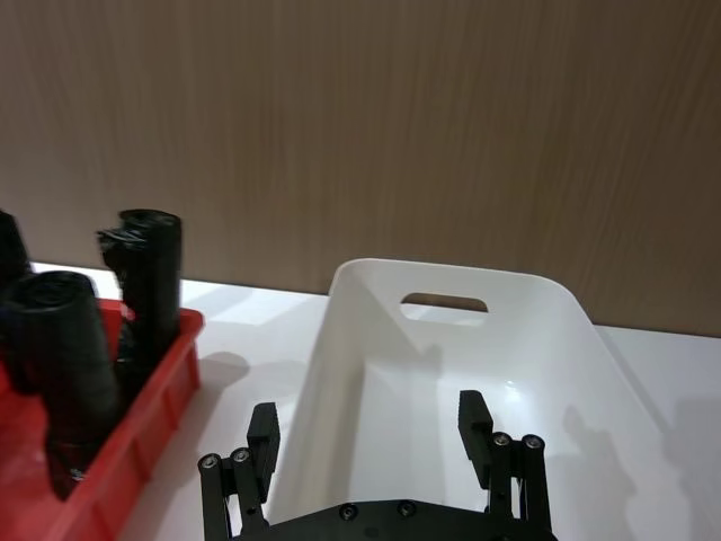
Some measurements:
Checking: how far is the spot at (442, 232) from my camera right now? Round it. I'd say 50 cm.
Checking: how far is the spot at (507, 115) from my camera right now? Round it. I'd say 43 cm.
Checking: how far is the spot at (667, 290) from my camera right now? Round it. I'd say 50 cm.
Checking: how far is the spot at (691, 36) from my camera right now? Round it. I'd say 38 cm.
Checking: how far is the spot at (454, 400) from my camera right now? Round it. I'd say 40 cm.
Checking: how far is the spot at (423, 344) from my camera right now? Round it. I'd say 42 cm.
